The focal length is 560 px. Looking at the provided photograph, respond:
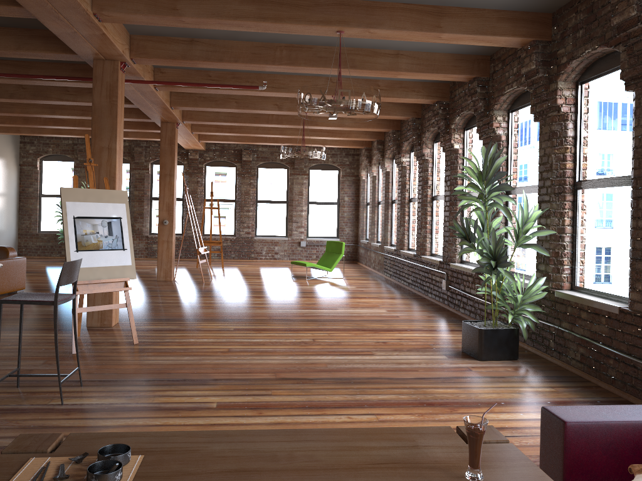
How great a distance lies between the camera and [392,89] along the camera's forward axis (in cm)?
826

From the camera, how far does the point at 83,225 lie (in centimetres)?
551

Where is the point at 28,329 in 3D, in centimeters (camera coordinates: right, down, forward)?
(-326, 128, 620)

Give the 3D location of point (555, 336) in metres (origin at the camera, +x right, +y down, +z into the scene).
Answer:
(2.24, 1.16, 5.32)

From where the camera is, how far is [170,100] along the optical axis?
9334mm

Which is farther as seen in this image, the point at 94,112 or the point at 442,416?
the point at 94,112

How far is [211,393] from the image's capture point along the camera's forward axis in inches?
164

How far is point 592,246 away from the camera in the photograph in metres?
5.05

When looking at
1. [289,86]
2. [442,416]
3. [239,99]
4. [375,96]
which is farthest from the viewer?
[239,99]

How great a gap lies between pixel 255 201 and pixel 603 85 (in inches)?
462

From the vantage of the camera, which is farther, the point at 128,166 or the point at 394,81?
the point at 128,166

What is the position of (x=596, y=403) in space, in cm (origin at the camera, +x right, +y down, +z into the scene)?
(206, 141, 415)

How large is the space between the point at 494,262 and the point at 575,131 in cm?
151

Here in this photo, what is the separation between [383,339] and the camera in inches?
240

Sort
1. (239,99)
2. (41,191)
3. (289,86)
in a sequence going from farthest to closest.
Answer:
(41,191) → (239,99) → (289,86)

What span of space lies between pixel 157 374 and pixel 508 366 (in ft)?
10.2

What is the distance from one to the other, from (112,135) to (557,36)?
486 cm

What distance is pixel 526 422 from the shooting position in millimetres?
3712

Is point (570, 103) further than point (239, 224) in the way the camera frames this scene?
No

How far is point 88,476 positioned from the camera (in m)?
1.60

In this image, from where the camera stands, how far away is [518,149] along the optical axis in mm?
6608

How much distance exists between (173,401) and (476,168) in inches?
132

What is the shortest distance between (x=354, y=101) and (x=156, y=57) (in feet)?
9.13
